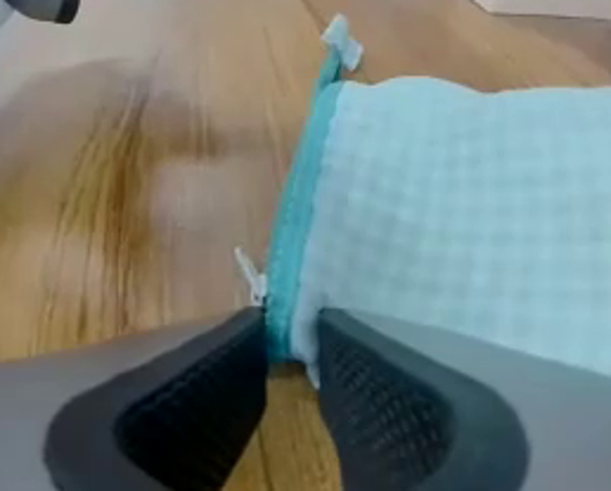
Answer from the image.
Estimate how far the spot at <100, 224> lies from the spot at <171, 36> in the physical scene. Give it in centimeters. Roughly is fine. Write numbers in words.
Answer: fifteen centimetres
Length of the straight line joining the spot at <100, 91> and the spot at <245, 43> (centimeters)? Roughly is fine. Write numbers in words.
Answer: ten centimetres
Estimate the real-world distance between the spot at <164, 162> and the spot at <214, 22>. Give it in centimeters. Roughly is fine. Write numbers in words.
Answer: fourteen centimetres
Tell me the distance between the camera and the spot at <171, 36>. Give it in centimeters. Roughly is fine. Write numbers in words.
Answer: twenty-one centimetres
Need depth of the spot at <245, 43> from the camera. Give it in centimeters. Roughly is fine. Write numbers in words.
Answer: twenty-one centimetres
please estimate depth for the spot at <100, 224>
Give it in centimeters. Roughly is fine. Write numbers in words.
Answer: fourteen centimetres
